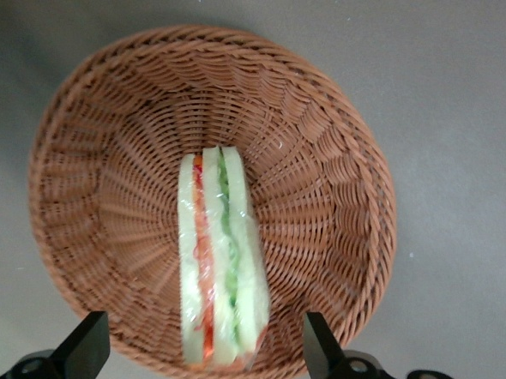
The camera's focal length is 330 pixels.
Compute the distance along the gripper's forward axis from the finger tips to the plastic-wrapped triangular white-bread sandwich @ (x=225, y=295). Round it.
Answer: Approximately 4cm
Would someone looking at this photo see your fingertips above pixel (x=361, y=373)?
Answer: Yes
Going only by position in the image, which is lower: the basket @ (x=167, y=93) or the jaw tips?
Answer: The jaw tips
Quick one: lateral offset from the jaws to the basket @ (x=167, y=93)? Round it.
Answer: Left: 4cm
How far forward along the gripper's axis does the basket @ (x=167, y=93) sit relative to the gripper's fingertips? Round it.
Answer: Approximately 13cm
